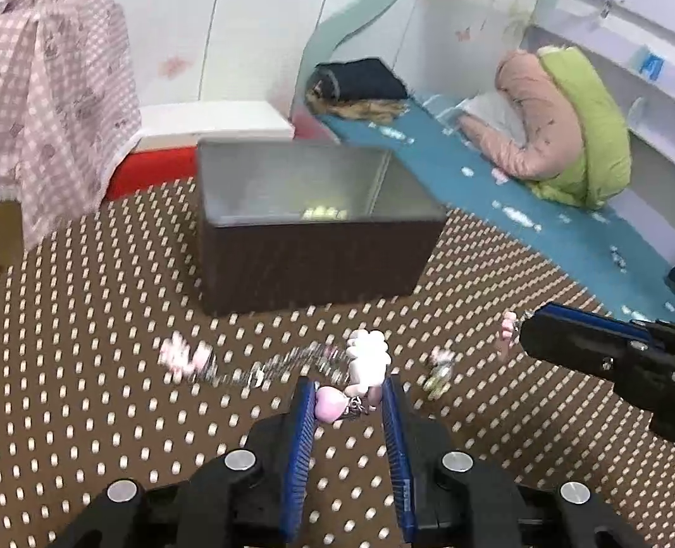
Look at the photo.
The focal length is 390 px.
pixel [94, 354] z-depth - 18.2 cm
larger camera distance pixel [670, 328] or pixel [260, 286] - Pixel [260, 286]
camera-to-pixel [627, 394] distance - 10.1 cm
